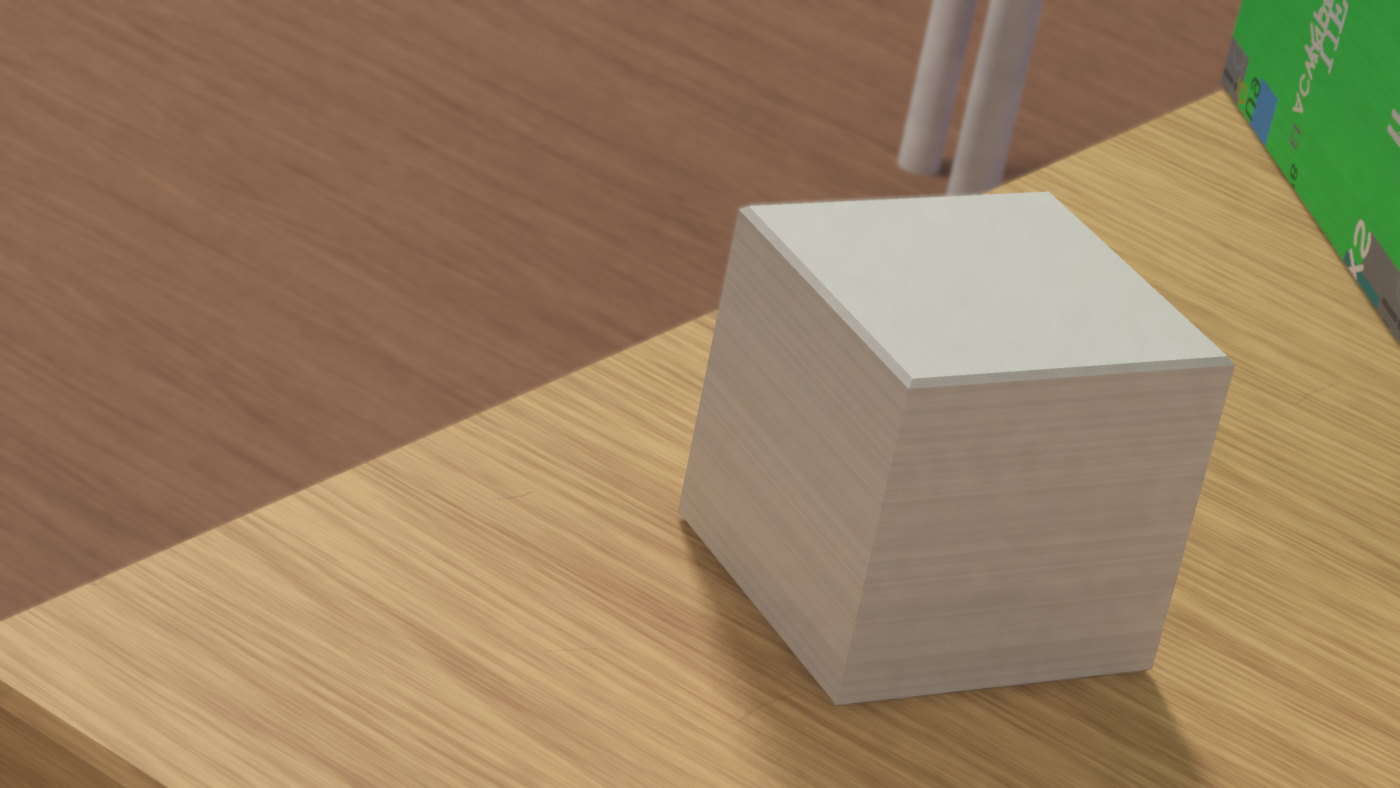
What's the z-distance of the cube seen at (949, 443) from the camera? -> approx. 52.0 cm
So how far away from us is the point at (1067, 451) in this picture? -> approx. 53.0 cm
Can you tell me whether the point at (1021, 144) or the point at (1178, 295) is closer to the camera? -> the point at (1178, 295)
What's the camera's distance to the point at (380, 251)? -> approx. 235.5 cm
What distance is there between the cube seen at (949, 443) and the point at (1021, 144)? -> approx. 216.2 cm
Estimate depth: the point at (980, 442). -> approx. 52.3 cm
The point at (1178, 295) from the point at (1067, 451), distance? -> approx. 14.8 cm
